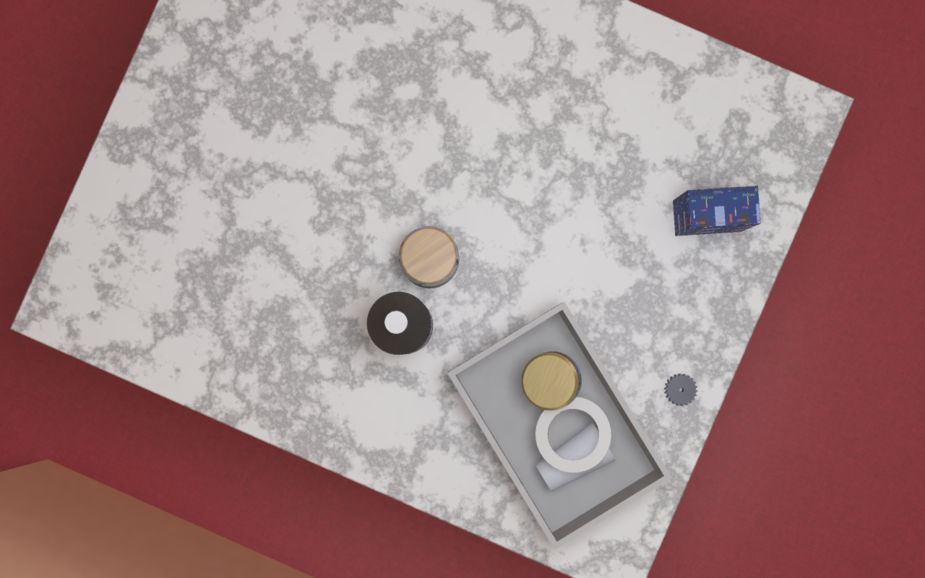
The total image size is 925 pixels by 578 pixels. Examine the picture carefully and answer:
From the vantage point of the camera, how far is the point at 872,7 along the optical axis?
10.322 feet

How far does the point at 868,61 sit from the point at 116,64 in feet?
4.89

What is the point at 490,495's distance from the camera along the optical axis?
2.42 metres

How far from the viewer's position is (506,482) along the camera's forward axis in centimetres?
242.3

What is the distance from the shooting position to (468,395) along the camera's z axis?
2.39 m

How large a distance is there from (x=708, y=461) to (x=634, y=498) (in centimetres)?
84.4

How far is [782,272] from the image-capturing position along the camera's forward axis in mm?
3127

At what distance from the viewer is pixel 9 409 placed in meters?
3.12

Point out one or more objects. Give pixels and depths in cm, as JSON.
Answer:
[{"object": "bottle", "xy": [399, 324], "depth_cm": 212.1}, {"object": "can", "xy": [551, 381], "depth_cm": 230.8}]

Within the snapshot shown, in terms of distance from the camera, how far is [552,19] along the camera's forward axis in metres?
2.45

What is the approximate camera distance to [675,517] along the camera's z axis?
10.200 feet

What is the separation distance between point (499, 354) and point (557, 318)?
0.10 meters

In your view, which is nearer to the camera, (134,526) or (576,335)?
(576,335)

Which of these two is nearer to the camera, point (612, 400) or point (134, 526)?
point (612, 400)

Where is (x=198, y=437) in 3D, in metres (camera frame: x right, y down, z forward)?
(-0.518, 0.291, 3.115)

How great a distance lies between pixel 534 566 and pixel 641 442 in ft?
2.71

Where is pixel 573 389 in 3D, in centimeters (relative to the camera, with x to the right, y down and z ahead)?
(16.1, 14.6, 230.1)

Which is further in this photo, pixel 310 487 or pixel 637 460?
pixel 310 487
